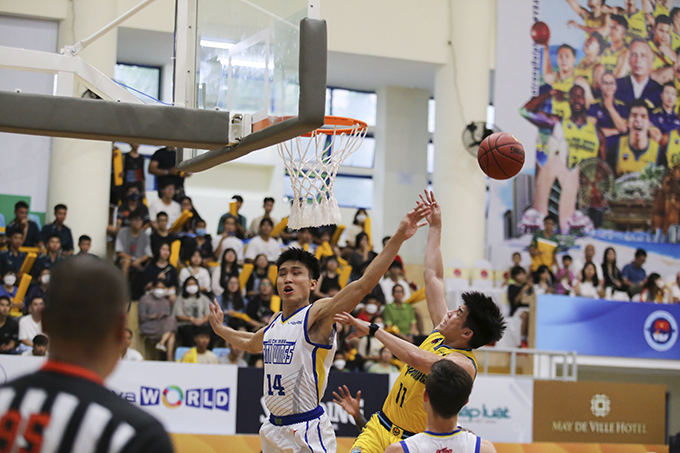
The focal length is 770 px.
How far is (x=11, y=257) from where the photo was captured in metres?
10.4

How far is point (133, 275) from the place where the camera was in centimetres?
1081

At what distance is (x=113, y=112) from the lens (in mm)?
4316

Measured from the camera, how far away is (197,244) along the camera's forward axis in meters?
11.5

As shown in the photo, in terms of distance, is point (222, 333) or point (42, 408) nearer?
point (42, 408)

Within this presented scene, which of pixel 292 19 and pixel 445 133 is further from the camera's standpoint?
pixel 445 133

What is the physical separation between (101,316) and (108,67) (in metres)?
11.5

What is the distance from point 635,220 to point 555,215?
179cm

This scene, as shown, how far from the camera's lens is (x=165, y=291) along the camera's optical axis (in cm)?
1046

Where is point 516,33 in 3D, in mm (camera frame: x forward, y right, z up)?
(15055, 3470, 3794)

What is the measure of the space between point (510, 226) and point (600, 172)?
2327mm

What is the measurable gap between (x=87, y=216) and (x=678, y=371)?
36.0 feet

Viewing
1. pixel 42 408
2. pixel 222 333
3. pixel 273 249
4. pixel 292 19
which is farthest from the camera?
pixel 273 249

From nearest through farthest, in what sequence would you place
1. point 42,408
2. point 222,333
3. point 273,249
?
point 42,408, point 222,333, point 273,249

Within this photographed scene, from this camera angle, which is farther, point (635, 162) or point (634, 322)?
point (635, 162)

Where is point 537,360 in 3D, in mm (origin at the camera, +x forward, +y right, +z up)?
(12211, 3149, -2137)

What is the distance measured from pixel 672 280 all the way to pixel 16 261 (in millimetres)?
12076

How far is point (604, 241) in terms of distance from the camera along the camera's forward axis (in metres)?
15.3

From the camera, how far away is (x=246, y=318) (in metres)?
10.5

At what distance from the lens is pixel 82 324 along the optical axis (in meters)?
1.80

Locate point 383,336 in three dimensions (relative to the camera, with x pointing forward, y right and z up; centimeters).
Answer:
(448, 25, -64)

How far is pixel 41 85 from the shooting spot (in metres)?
5.96

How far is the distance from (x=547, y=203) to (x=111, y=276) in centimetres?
1415
